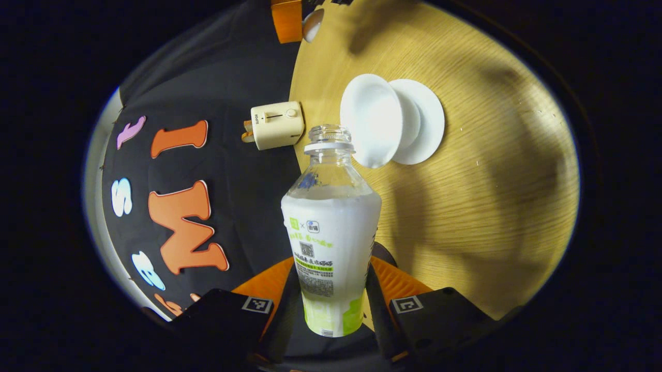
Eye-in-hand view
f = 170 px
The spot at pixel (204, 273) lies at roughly 46.1 centimeters from the camera.
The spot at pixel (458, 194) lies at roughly 10.5 centimeters from the camera.
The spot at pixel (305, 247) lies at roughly 8.6 centimeters from the camera.
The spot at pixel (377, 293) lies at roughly 7.9 centimeters from the camera.
